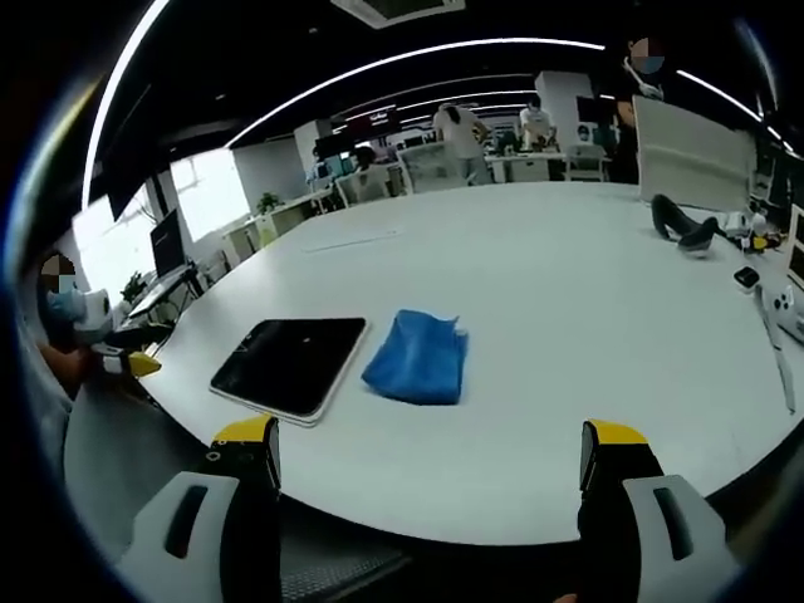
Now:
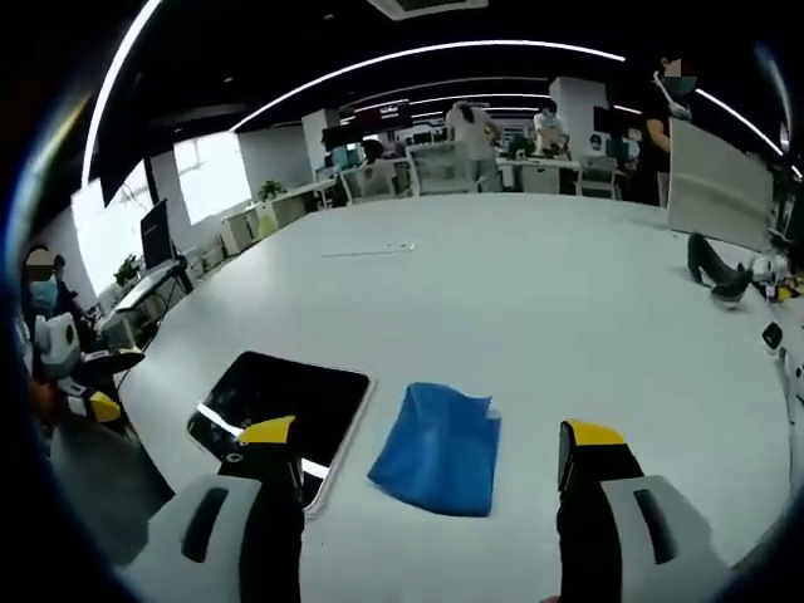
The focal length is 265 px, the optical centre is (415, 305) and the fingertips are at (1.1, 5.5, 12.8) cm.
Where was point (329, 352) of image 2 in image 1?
[331, 312]
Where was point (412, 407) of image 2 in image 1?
[398, 330]
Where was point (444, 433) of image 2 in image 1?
[421, 345]
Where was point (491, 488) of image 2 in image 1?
[459, 383]
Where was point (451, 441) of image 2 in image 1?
[426, 351]
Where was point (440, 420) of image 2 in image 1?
[418, 336]
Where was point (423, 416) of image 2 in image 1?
[405, 333]
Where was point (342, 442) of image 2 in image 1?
[342, 366]
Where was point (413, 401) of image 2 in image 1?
[399, 325]
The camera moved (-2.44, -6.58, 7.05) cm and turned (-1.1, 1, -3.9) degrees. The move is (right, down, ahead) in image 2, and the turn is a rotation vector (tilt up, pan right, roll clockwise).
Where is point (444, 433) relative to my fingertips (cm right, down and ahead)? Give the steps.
Match in image 1: (421, 345)
Lens distortion: too large to triangulate
Depth by eye: about 18.9 cm
Right of the camera: about 2.2 cm
Down from the camera: about 10.1 cm
From the fingertips = (right, down, depth) - fingertips = (2.2, 10.1, 18.9) - (1.1, 5.5, 12.8) = (1.1, 4.6, 6.1) cm
Between the fingers? no
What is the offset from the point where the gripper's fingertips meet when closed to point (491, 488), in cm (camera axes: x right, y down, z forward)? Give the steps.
Match in image 1: (459, 383)
Lens distortion: too large to triangulate
Depth by eye: about 15.3 cm
Right of the camera: about 5.5 cm
Down from the camera: about 13.3 cm
From the fingertips = (right, down, depth) - fingertips = (5.5, 13.3, 15.3) - (1.1, 5.5, 12.8) = (4.4, 7.8, 2.5) cm
Between the fingers? no
